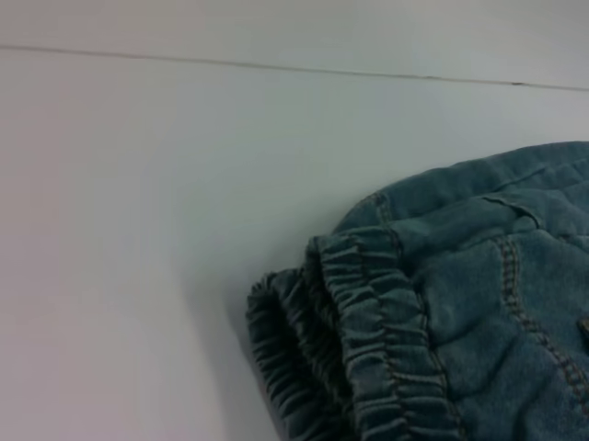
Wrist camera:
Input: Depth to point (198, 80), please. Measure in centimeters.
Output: Roughly 37.7cm.
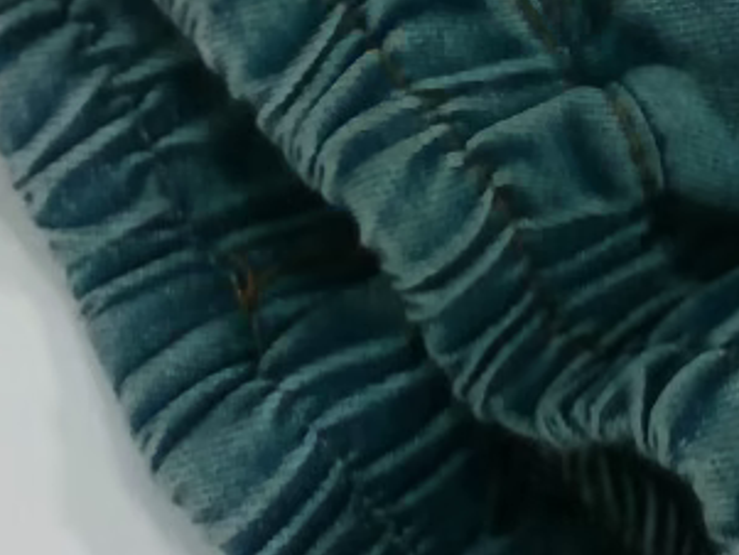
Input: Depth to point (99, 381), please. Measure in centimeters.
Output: Roughly 19.5cm.
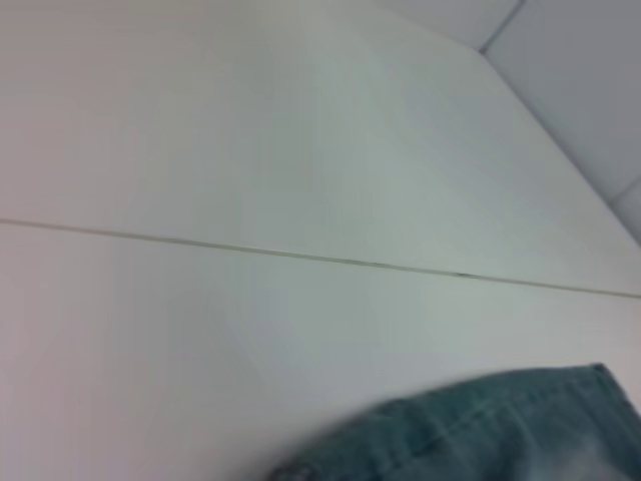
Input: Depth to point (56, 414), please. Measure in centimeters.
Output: Roughly 28.5cm.
